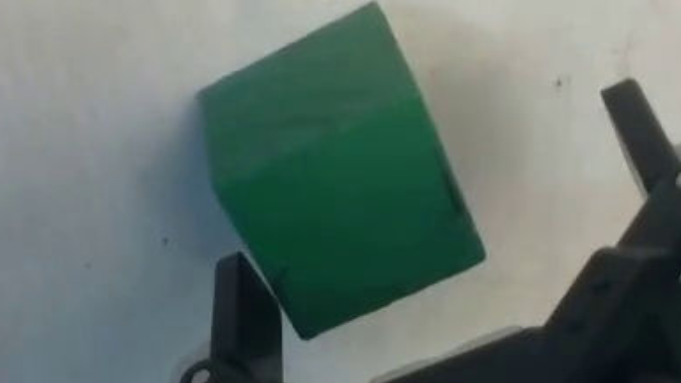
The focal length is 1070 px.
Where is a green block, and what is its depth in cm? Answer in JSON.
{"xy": [336, 169], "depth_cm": 23.5}
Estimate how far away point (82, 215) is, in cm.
29.1
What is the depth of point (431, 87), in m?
0.279
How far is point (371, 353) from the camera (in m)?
0.332
